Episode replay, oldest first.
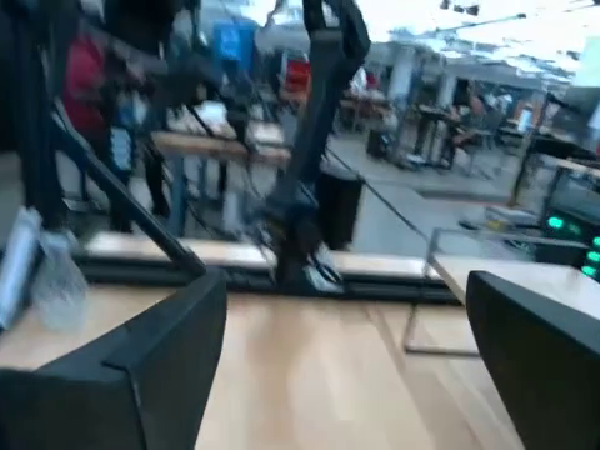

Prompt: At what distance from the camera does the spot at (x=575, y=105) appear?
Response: Roughly 3.33 m

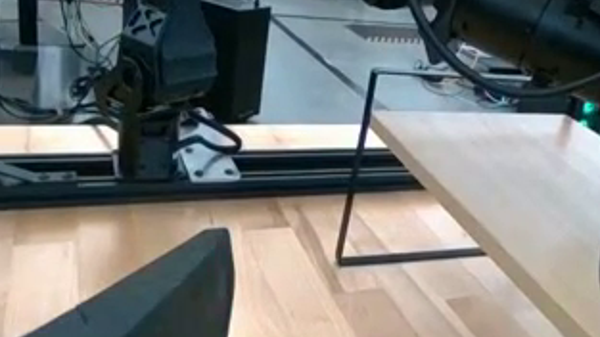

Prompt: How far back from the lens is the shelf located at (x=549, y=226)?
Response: Roughly 0.35 m

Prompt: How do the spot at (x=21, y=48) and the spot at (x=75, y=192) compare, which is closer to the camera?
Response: The spot at (x=75, y=192)

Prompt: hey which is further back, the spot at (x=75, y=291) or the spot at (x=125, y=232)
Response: The spot at (x=125, y=232)

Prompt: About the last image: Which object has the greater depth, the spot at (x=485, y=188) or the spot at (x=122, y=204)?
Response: The spot at (x=122, y=204)

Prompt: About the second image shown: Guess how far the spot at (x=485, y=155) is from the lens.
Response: Roughly 0.44 m

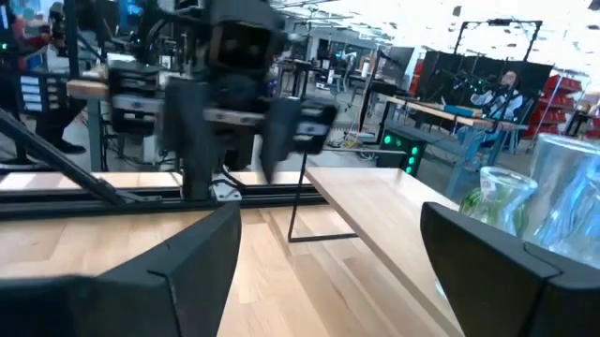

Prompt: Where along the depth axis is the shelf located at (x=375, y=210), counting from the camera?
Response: Roughly 0.39 m

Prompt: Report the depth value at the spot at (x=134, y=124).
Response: Roughly 0.22 m

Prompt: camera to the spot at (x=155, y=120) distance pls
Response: Roughly 0.23 m

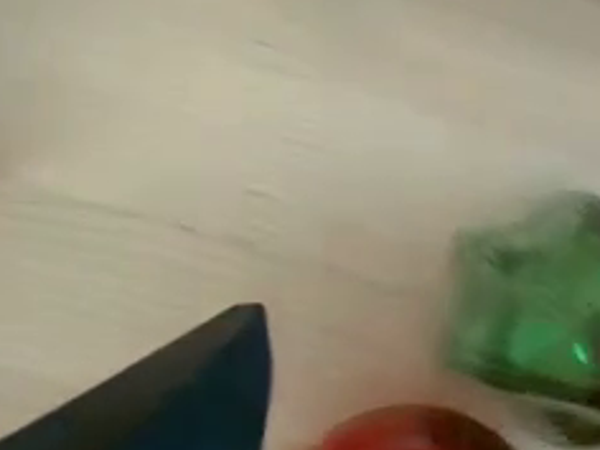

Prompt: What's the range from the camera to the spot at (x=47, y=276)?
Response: Roughly 0.23 m

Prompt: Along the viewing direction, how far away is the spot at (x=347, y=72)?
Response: Roughly 0.22 m

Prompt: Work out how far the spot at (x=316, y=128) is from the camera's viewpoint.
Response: Roughly 0.22 m

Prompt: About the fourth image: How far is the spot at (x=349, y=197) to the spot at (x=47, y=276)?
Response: Roughly 0.08 m

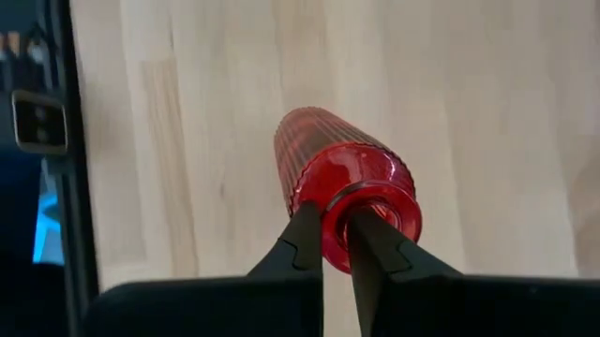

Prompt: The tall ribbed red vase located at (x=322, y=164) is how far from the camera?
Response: Roughly 0.11 m

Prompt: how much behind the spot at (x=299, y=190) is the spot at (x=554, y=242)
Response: Roughly 0.15 m

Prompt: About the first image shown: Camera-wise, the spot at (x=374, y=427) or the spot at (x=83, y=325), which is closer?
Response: The spot at (x=374, y=427)

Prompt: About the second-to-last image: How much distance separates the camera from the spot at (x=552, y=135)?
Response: Roughly 0.22 m

